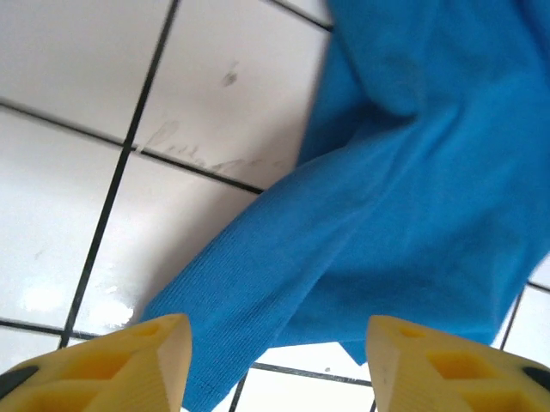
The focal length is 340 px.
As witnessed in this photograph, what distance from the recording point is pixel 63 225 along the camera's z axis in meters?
0.165

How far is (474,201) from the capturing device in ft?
0.751

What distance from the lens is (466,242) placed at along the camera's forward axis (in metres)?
0.231

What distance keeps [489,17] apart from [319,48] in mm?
121

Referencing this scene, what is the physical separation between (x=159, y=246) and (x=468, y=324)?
0.659 ft

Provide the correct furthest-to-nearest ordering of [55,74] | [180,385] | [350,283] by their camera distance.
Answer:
1. [350,283]
2. [55,74]
3. [180,385]

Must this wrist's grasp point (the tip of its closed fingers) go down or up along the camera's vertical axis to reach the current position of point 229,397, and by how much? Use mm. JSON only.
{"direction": "down", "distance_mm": 79}

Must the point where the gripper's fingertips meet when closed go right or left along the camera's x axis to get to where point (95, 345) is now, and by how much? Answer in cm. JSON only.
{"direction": "left", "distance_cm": 3.9}

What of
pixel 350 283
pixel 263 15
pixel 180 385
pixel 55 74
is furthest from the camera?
pixel 350 283

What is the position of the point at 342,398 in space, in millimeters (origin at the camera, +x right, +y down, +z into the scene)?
(46, 127, 225)

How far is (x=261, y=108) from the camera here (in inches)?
7.32

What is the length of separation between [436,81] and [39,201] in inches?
9.16

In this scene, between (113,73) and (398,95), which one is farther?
(398,95)

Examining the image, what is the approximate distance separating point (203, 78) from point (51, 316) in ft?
0.468

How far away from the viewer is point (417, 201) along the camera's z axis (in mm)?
218

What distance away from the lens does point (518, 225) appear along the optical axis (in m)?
0.241

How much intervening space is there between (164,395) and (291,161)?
5.60 inches

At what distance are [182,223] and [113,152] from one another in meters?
0.049

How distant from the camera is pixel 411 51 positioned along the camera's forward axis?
0.667 feet

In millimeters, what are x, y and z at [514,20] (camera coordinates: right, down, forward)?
(159, -124, 223)

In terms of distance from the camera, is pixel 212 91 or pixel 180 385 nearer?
pixel 180 385

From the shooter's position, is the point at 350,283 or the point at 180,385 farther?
the point at 350,283

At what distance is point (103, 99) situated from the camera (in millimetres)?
163

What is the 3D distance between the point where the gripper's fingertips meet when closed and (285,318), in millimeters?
89

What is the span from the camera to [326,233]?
17.9 cm

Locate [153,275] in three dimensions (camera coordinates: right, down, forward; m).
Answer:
(-0.064, 0.036, 0.181)

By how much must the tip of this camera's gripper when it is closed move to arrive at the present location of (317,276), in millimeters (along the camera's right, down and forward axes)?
(22, 3, 89)
